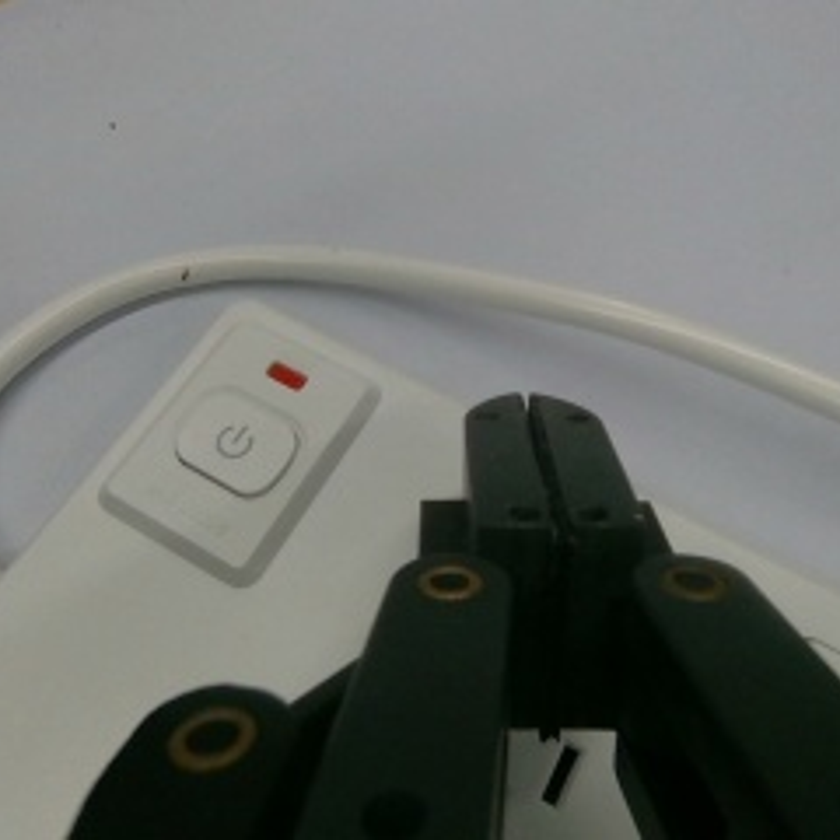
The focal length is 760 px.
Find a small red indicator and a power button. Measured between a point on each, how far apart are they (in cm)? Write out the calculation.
Small red indicator: pixel (292, 376), depth: about 12.5 cm
Power button: pixel (232, 442), depth: about 11.8 cm
Offset in the image plane: about 1.3 cm
Depth offset = 12.5 - 11.8 = 0.7 cm
Total distance = sqrt(offset in the image plane^2 + depth offset^2) = sqrt(1.3^2 + 0.7^2) = 1.5 cm
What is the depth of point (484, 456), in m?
0.092
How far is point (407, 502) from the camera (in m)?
0.116
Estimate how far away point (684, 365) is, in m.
0.157
